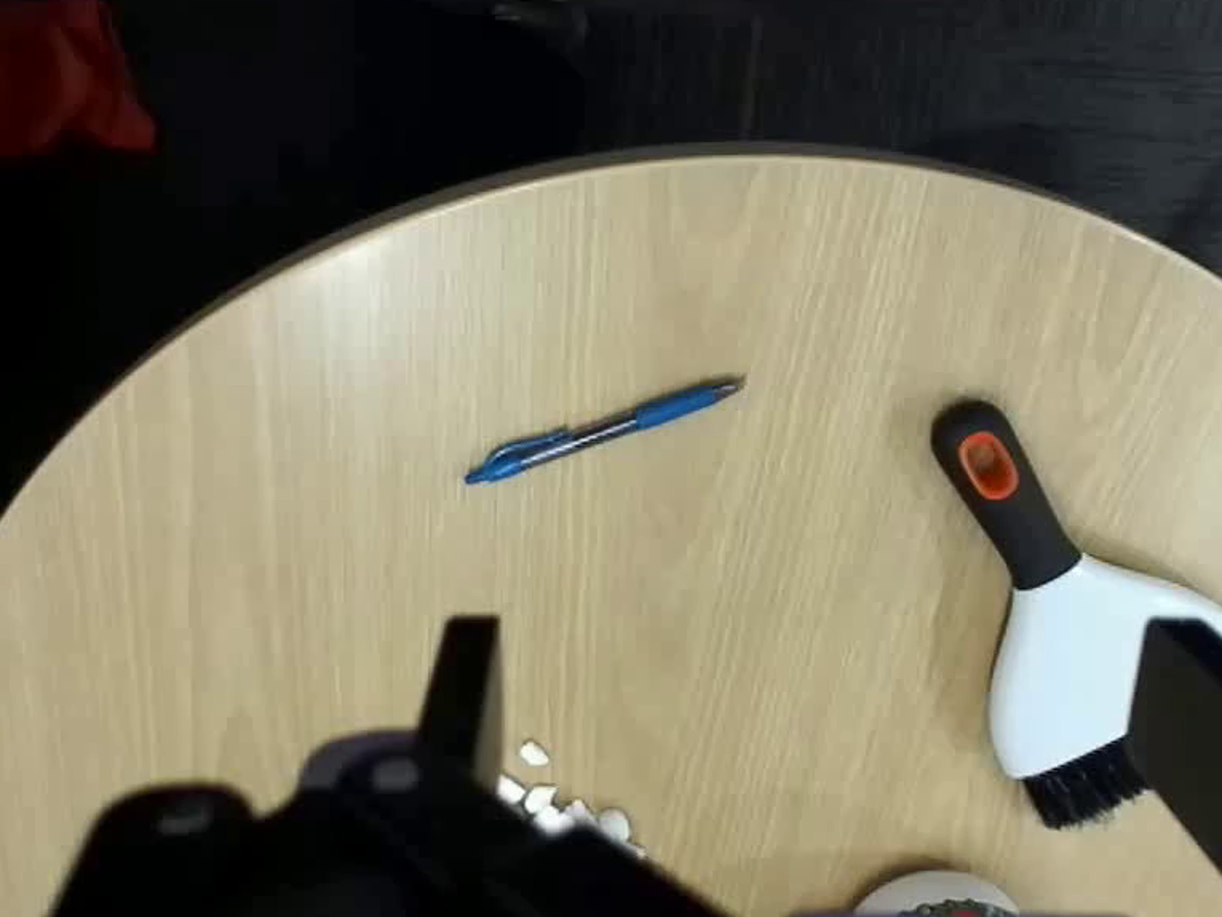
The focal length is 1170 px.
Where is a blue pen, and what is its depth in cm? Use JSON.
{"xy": [545, 448], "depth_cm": 55.9}
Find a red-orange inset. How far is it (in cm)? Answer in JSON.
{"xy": [986, 459], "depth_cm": 57.0}
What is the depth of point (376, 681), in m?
0.628
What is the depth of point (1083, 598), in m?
0.613
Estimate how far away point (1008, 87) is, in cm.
113.7
